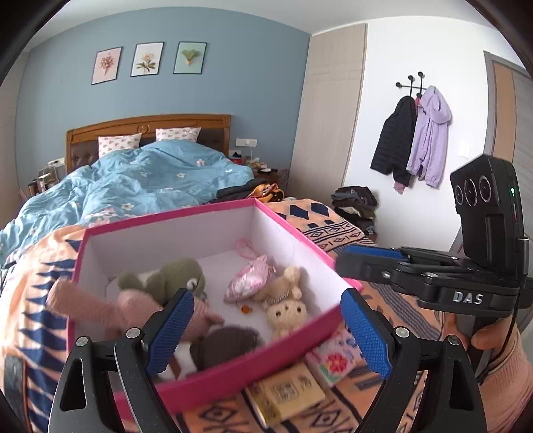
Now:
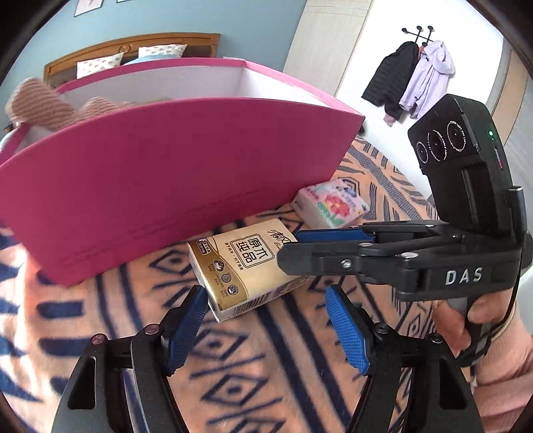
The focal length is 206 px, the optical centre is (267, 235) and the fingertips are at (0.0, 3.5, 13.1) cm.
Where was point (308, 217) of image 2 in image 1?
[316, 376]
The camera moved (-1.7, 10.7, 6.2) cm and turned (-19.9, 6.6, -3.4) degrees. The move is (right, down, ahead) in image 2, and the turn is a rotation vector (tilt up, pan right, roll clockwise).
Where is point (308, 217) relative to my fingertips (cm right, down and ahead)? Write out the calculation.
Match in image 1: (316, 376)
Lens distortion: too large to triangulate
Estimated depth ≈ 19.2 cm
Right of the camera = (x - centre x) · depth / focal length = (308 - 267) · 19.2 / 206 = 3.8 cm
Down from the camera = (y - centre y) · depth / focal length = (217 - 235) · 19.2 / 206 = -1.7 cm
From the fingertips = (right, down, depth) - fingertips = (3.8, -1.7, 19.2) - (0.0, 3.5, 13.1) = (3.8, -5.2, 6.1) cm
Would closing now pinch that exact spot? no
